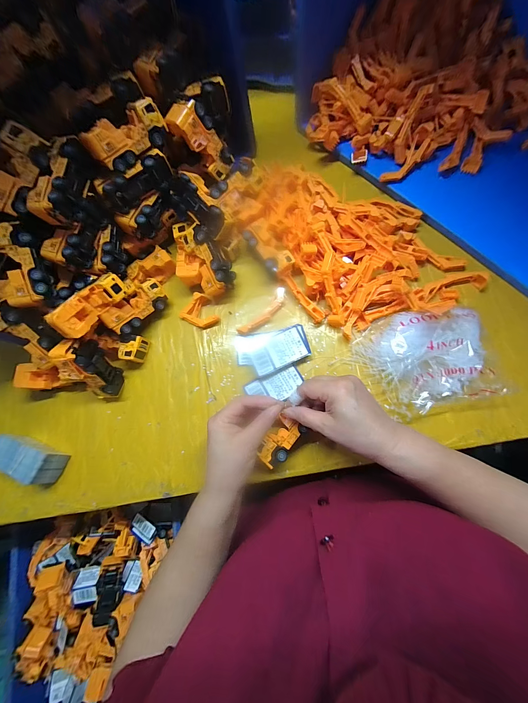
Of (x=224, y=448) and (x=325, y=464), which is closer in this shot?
(x=224, y=448)

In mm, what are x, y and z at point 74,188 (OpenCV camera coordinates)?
(-225, -194, 319)

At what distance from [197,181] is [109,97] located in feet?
0.404

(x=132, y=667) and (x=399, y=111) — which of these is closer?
(x=132, y=667)

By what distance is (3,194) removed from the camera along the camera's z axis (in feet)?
0.981

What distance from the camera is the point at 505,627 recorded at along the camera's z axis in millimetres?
166

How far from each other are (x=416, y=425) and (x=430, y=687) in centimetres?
25.7

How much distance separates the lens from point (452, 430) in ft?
1.173

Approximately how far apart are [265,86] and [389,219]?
0.358m

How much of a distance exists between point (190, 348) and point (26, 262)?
0.223 metres

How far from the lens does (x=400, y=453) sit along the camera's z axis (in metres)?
0.259

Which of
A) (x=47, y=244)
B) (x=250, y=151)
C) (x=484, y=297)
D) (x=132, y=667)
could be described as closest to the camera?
(x=132, y=667)

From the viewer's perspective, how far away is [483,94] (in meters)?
0.355

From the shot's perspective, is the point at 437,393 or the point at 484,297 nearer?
the point at 437,393

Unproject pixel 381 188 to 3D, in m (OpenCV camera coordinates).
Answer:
(0.191, -0.264, 0.434)

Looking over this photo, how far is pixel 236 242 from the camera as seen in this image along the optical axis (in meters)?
0.419

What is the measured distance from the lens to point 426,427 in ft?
1.179

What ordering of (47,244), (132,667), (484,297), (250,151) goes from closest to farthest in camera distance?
1. (132,667)
2. (47,244)
3. (484,297)
4. (250,151)

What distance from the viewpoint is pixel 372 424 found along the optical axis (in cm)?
26.3

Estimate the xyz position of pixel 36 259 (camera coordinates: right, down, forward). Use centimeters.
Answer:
(-28.1, -11.4, 33.2)

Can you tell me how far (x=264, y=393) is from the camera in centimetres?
38.6

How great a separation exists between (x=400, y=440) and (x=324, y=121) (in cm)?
49.0

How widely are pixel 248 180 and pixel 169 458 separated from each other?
16.96 inches
